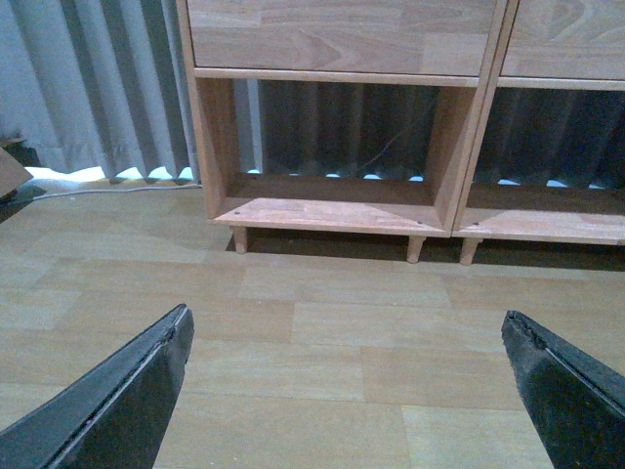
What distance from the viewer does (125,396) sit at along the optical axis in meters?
0.07

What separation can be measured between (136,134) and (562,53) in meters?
1.13

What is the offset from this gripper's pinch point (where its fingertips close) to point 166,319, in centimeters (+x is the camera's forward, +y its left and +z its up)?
(-1.1, 4.3, 0.3)

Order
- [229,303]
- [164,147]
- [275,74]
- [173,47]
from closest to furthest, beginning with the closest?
[275,74] < [229,303] < [173,47] < [164,147]

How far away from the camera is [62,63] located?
110.4 centimetres

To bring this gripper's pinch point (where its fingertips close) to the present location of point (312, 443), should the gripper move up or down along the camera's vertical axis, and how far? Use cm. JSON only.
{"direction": "down", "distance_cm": 30.5}

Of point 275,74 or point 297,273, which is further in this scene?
point 297,273

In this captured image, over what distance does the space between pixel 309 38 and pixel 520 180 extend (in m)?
0.80

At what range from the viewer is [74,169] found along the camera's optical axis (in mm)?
1292

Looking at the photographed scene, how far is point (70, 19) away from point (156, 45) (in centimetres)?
23.1

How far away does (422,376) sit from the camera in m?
0.73

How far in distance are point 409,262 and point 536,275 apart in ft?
1.07

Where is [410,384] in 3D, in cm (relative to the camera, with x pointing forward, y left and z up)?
(71.7, -18.2, -26.7)

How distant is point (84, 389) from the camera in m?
0.07

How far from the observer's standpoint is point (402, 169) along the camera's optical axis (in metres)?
1.16

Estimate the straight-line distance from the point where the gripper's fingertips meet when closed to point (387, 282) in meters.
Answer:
0.88

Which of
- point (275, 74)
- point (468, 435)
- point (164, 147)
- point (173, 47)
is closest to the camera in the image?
point (468, 435)

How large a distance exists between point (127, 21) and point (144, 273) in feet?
2.22

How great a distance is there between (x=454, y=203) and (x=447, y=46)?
0.34m

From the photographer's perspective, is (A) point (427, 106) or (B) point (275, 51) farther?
(A) point (427, 106)

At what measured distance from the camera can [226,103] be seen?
0.95 m

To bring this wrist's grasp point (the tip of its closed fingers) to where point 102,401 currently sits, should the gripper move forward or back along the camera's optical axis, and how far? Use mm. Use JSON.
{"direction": "back", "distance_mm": 36}

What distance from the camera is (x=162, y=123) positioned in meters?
1.21

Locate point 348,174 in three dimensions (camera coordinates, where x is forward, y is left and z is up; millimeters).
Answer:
(1177, -108, 198)

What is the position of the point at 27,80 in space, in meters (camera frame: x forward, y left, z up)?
(1.129, 0.831, 0.466)

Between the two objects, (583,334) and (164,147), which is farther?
(164,147)

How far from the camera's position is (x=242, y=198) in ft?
3.44
